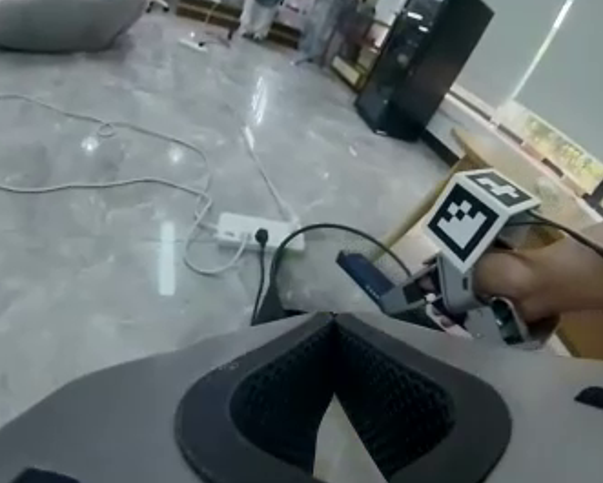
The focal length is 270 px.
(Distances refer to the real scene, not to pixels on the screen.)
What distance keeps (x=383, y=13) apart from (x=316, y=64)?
92.7cm

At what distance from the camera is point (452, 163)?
5.556 feet

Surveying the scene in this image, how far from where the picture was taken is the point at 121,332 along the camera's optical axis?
1.516 ft

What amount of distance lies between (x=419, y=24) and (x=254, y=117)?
1.138 m

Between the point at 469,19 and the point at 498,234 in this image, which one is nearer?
the point at 498,234

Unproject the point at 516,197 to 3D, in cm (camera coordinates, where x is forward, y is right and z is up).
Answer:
(20.1, 18.9, 3.1)

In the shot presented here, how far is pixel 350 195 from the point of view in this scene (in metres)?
1.017

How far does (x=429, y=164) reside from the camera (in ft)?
5.177

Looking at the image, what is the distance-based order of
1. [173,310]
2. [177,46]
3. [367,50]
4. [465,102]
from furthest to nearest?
[367,50] → [465,102] → [177,46] → [173,310]

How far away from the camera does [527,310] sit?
0.210 meters

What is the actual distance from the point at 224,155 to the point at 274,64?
1510 mm

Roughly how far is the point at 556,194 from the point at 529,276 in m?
0.345

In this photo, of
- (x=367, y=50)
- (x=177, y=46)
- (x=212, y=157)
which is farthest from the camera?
(x=367, y=50)

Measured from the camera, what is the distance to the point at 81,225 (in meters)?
0.547

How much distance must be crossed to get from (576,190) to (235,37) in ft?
9.867

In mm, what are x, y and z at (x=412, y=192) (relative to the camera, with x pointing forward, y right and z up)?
(1230, 529, 222)

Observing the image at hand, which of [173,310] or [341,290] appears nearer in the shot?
[173,310]

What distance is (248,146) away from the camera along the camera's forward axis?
0.991 m

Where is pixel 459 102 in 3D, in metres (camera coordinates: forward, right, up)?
(1.722, 1.220, 1.025)

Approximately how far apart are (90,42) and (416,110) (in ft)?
6.312

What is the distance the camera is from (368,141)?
4.860ft

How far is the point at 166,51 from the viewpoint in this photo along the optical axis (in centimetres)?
134.0

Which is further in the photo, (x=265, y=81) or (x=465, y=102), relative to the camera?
(x=465, y=102)
